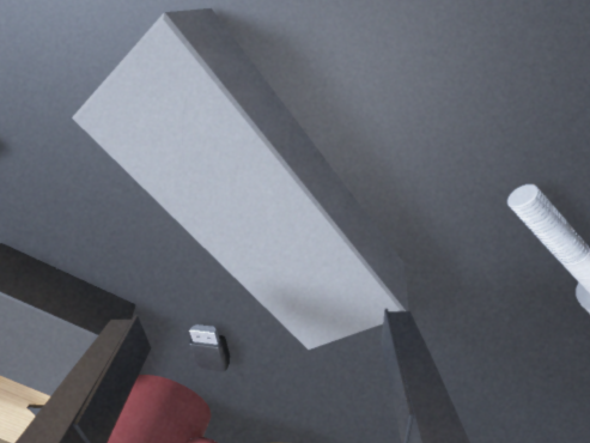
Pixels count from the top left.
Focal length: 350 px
distance camera the spot at pixel (497,354)
I need it in centimeters. A rough figure will do. Just the number.
16
How distant is the block at (244,178) from the spot at pixel (255,347), in centimeters? A rough figure will do. Just the number.
13
How far from the camera would you say the block at (244,178) is, in centimeters? A rough figure will do. Just the number.
10
how far away is the box at (30,316) from the camera in this shot
I need it in centimeters. A rough figure will do. Just the number.
18
